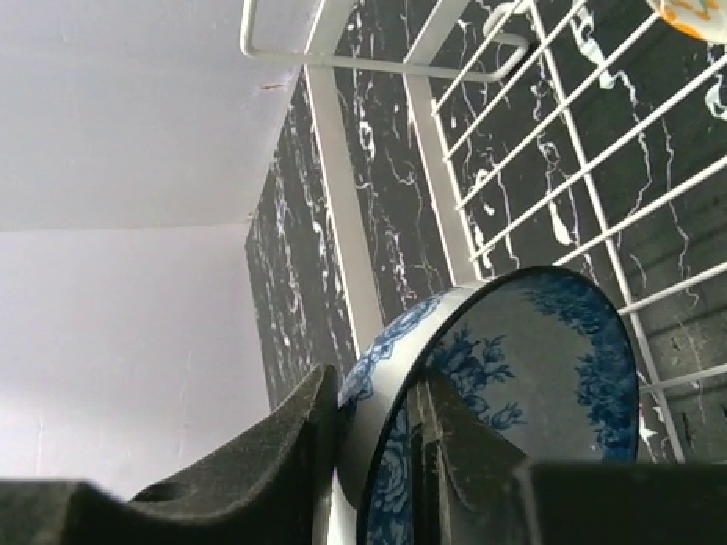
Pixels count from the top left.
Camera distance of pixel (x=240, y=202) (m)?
I'd estimate 1.009 m.
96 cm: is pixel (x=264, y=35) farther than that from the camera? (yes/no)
no
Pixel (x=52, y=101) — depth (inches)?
Maybe 28.4 in.
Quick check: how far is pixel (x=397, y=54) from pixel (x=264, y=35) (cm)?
roughly 26.2 cm
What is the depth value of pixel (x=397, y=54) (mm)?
Depth: 461 mm.
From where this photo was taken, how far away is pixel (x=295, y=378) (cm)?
Roughly 81.3 cm from the viewpoint.
